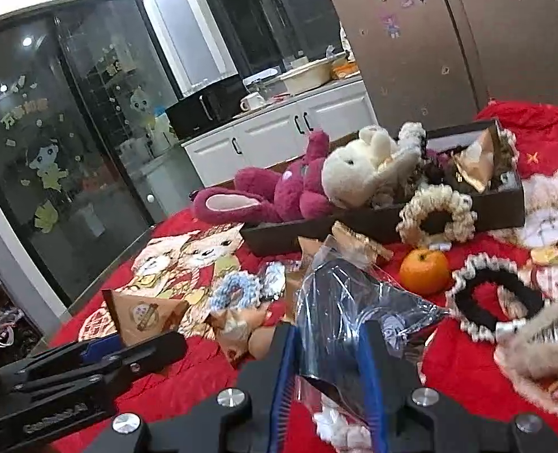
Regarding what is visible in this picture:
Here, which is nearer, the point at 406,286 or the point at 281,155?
the point at 406,286

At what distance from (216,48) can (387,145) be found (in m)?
2.249

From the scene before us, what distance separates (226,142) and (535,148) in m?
1.918

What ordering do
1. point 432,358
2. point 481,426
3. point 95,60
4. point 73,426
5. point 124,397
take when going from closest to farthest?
point 481,426 → point 73,426 → point 432,358 → point 124,397 → point 95,60

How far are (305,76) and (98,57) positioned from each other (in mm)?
1348

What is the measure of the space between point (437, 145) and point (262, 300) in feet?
1.067

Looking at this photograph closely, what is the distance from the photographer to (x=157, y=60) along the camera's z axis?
2.289m

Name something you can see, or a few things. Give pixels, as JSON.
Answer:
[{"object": "clear plastic pouch", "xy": [354, 304]}]

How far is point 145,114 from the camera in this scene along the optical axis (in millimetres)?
2170

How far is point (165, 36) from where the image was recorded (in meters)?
2.219

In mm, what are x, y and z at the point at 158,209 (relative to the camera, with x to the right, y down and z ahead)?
(-799, -116, 2192)

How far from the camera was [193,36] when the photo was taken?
7.165 feet

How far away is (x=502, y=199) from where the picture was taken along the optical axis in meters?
0.254

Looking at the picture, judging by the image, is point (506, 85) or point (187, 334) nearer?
point (187, 334)

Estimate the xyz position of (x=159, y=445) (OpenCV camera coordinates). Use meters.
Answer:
(-0.029, 0.048, 0.064)

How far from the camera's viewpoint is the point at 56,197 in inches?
62.41

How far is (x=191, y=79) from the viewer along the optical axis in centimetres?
238.1

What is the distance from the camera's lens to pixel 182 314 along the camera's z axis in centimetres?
22.4
